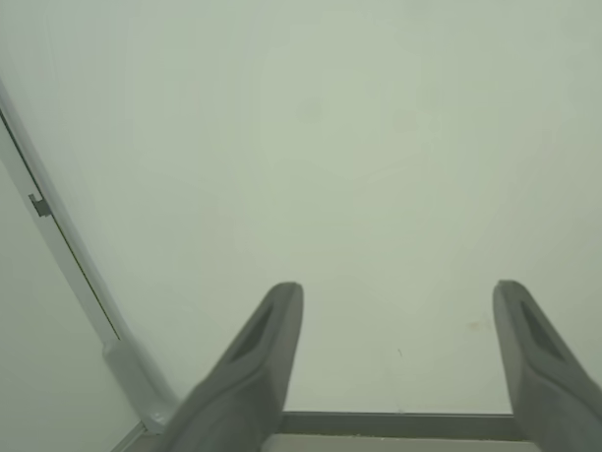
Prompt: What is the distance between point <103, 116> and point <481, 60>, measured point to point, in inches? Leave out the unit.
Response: 21

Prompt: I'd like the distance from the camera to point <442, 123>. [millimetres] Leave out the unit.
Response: 537

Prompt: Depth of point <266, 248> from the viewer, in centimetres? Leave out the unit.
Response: 73

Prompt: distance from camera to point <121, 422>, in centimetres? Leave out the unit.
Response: 91

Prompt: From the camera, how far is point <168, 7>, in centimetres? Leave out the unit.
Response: 64

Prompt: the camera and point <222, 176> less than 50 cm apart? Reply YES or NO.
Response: NO

